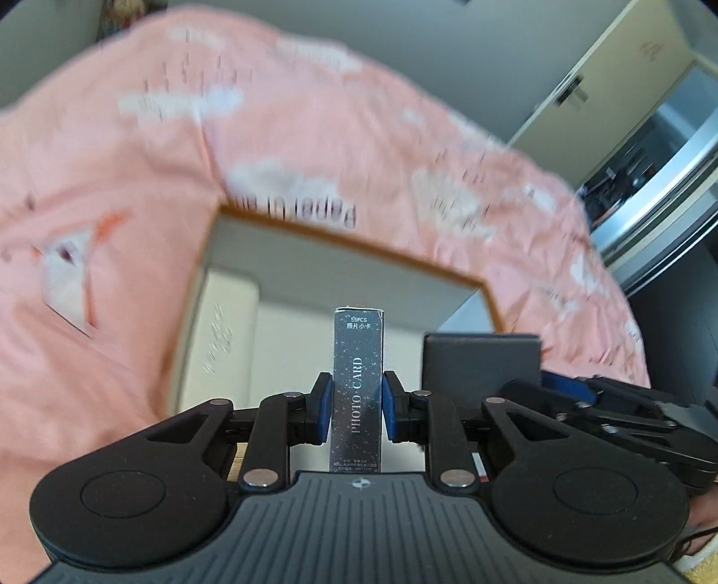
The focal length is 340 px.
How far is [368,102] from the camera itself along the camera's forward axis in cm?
50.0

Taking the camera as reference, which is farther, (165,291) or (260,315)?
(260,315)

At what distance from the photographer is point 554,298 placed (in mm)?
549

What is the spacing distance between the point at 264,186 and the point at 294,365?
213 millimetres

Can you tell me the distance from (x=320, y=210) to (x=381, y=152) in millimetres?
149

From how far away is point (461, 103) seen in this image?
169.0 centimetres

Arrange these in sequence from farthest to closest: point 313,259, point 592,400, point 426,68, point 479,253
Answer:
point 426,68, point 479,253, point 313,259, point 592,400

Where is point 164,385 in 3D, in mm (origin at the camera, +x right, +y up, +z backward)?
(-159, -68, -232)

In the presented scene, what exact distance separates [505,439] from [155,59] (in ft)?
2.582

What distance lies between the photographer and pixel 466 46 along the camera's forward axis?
1.391 metres

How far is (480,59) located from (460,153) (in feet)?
4.259

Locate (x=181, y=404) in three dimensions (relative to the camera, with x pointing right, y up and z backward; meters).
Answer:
(-0.138, -0.079, -0.222)

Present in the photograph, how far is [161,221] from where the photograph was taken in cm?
28.4

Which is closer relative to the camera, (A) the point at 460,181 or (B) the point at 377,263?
(B) the point at 377,263

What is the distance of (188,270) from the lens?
0.289 meters

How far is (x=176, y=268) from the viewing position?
27.8cm

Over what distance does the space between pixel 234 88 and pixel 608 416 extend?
0.583m

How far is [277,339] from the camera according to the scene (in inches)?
13.24

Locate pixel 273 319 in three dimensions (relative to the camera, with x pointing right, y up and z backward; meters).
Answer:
(-0.093, -0.019, -0.346)

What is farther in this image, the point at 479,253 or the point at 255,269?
the point at 479,253

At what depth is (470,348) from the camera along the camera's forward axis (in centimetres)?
17.7

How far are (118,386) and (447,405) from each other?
230 mm

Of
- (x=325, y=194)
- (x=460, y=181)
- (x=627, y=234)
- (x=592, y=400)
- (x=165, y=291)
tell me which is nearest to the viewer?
(x=592, y=400)
